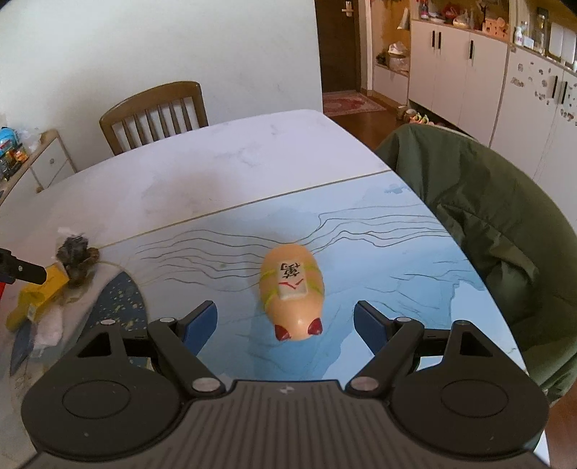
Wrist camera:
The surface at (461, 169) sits 33.1 centimeters from the camera.
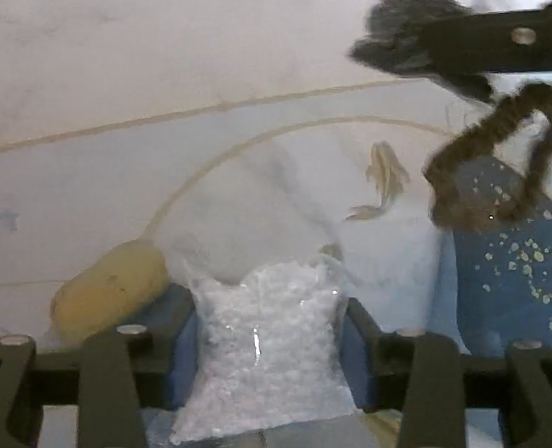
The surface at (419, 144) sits 27.6 centimeters from the camera.
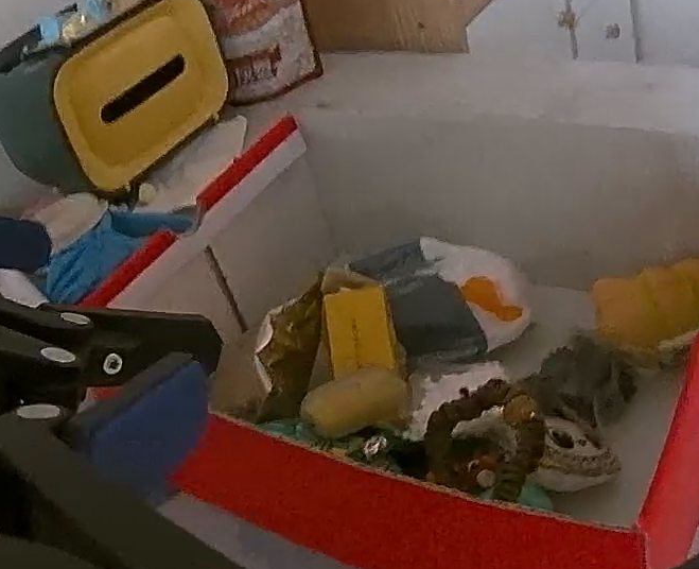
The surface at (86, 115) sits 61.3 centimeters from the camera.
